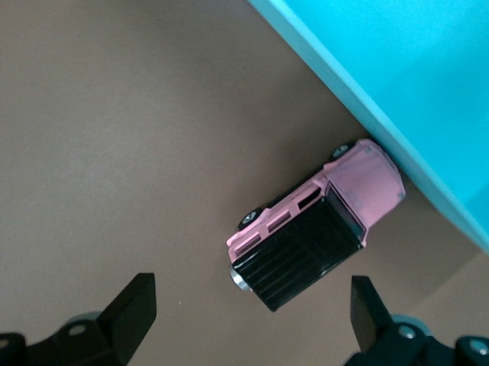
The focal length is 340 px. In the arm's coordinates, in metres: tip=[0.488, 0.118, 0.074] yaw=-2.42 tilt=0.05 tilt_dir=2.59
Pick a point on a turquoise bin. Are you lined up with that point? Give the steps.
Turquoise bin: pixel (429, 43)
Where the gripper would land: (258, 254)
Offset right in the image ≈ 0.117 m
Offset up in the image ≈ 0.126 m
Image right, in the arm's axes = (cos(yaw), sin(yaw)) = (cos(-2.42), sin(-2.42)) = (-0.751, -0.661)
Image up, in the arm's axes = (-sin(yaw), cos(yaw)) = (0.661, -0.751)
Move = offset right * image right + offset up * image up = 0.117 * (-0.751, -0.661) + 0.126 * (0.661, -0.751) = (-0.005, -0.172) m
Goal = tip + move = (0.488, 0.118) + (-0.005, -0.172) = (0.483, -0.054) m
Distance to move = sqrt((-0.005)^2 + (-0.172)^2) = 0.172 m
Lined up (within 0.02 m)? 0.172 >= 0.02, so no
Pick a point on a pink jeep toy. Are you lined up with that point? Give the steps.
Pink jeep toy: pixel (294, 238)
Where the gripper would land: (258, 254)
Offset right in the image ≈ 0.021 m
Offset up in the image ≈ 0.010 m
Image right, in the arm's axes = (cos(yaw), sin(yaw)) = (cos(-2.42), sin(-2.42)) = (-0.751, -0.661)
Image up, in the arm's axes = (-sin(yaw), cos(yaw)) = (0.661, -0.751)
Move = offset right * image right + offset up * image up = 0.021 * (-0.751, -0.661) + 0.010 * (0.661, -0.751) = (-0.009, -0.021) m
Goal = tip + move = (0.488, 0.118) + (-0.009, -0.021) = (0.479, 0.097) m
Distance to move = sqrt((-0.009)^2 + (-0.021)^2) = 0.023 m
Lined up (within 0.02 m)? 0.023 >= 0.02, so no
